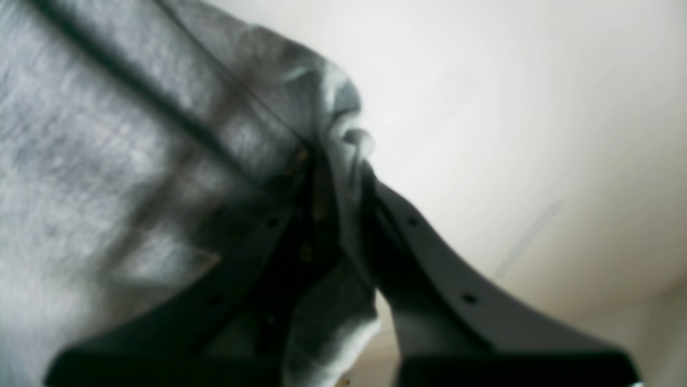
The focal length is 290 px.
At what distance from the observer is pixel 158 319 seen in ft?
0.172

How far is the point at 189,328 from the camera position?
0.050m
